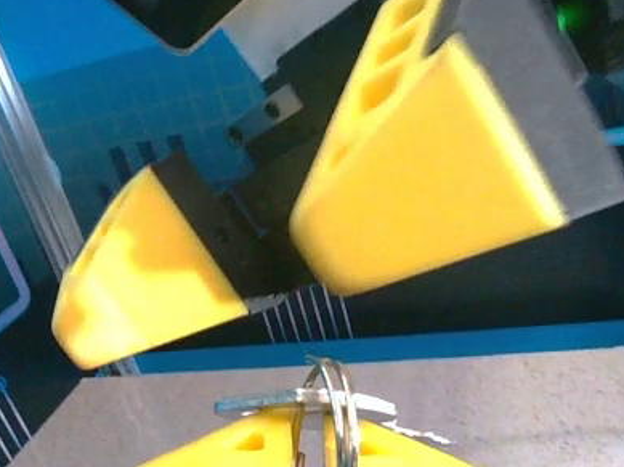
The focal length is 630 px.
When point (185, 430) and point (595, 161) are compared by distance to the camera, the closer is point (595, 161).
Out of point (326, 212) and point (36, 450), the one further from the camera is point (36, 450).
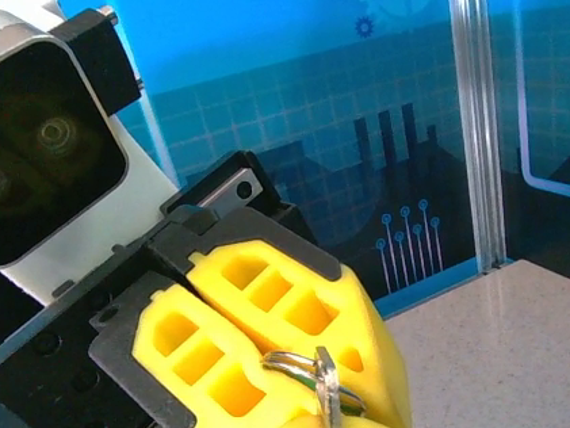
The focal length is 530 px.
When point (509, 388) and point (343, 138) are compared by distance to the camera, the closer is point (509, 388).
Out of point (232, 130) and point (148, 256), the one further from the camera is point (232, 130).
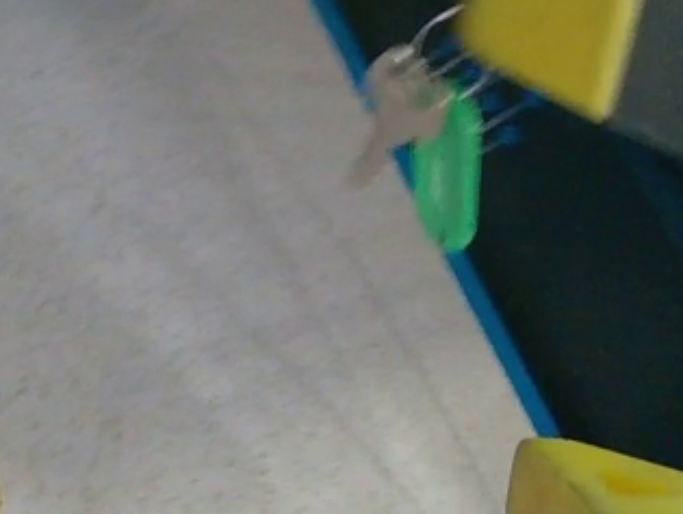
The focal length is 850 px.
When point (449, 506) and point (100, 122) are compared by distance to the camera, the closer is point (100, 122).
Out of point (501, 50) and point (94, 489), the one further from the camera is point (94, 489).
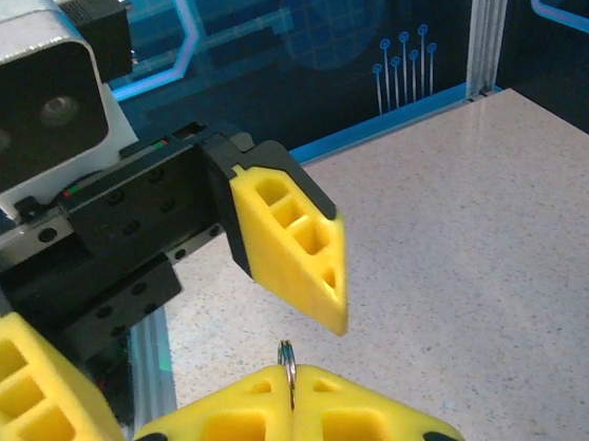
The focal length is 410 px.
When point (377, 320) and point (386, 91) are compared by distance to the camera, the closer is point (377, 320).
Out of point (202, 198) and point (479, 311), the one further from the camera is point (479, 311).
